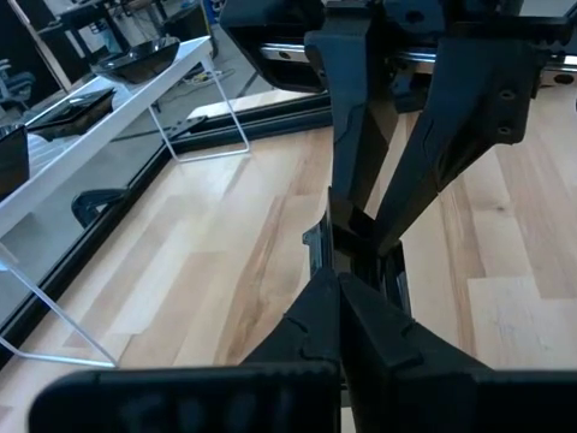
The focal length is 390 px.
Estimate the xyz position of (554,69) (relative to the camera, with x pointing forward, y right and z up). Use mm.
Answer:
(128, 91, 50)

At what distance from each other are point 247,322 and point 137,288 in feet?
0.469

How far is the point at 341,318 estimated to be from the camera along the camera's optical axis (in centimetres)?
8.3

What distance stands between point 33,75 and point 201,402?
5105mm

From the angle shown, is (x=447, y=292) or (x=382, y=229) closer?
(x=382, y=229)

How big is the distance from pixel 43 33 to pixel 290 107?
4.363m

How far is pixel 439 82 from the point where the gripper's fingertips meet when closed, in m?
0.078

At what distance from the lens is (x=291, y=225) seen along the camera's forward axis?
0.390 meters

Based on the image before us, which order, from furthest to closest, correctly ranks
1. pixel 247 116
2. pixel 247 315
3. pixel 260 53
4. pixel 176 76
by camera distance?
pixel 247 116 > pixel 176 76 > pixel 247 315 > pixel 260 53

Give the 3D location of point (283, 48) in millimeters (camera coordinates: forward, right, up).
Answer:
(184, -2, 79)

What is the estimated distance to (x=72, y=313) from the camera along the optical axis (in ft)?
1.294

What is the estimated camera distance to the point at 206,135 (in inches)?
23.28

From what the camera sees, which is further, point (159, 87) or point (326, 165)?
point (326, 165)

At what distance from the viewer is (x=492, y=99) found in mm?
135

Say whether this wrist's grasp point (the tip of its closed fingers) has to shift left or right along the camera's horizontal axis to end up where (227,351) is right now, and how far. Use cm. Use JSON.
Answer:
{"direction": "left", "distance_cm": 6.1}

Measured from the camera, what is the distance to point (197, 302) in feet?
1.141

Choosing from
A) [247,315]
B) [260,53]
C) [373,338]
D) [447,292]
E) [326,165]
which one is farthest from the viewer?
[326,165]

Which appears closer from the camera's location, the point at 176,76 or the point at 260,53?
the point at 260,53

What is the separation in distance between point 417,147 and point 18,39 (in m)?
5.005

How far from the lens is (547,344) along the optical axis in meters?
0.222

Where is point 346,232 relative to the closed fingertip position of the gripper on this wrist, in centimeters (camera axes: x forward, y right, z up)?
(2.7, 0.5, 1.4)

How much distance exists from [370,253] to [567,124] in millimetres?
353

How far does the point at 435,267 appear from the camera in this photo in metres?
0.292

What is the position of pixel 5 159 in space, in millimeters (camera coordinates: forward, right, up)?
(257, -182, 37)

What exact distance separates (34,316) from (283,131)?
0.365 metres

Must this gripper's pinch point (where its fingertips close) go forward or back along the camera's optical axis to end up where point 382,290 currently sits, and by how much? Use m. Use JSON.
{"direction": "forward", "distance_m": 0.033}

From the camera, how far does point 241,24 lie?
17.5 cm
